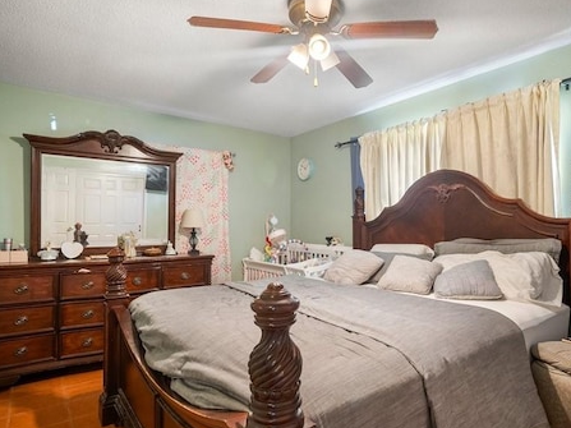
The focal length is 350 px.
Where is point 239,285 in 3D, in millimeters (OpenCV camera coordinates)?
(-299, 497, 2472)

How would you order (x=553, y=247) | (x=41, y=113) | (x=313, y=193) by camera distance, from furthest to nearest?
(x=313, y=193) → (x=41, y=113) → (x=553, y=247)

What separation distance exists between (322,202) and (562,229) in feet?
8.89

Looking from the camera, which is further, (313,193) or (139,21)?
(313,193)

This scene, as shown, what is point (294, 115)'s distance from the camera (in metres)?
4.05

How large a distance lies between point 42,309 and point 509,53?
162 inches

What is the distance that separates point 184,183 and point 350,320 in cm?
314

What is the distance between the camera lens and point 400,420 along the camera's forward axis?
3.34 feet

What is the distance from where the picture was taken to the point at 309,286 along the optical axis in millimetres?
2386

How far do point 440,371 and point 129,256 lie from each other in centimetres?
315

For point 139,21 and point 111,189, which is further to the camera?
point 111,189

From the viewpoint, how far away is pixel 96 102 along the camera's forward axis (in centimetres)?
383

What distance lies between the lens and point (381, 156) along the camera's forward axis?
347 cm

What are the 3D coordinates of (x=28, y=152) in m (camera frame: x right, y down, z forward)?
(-2.27, -0.54, 3.55)

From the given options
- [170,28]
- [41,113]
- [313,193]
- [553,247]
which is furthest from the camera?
[313,193]

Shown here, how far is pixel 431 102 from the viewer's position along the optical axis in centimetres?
310

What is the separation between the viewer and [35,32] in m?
2.58

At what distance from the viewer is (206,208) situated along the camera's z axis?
14.2 ft

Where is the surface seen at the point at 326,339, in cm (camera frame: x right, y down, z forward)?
(16, 48, 132)

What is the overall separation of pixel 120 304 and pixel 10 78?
7.89ft

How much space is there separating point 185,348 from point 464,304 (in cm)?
138

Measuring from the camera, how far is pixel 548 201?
2177 millimetres

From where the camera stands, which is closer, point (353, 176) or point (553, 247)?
point (553, 247)
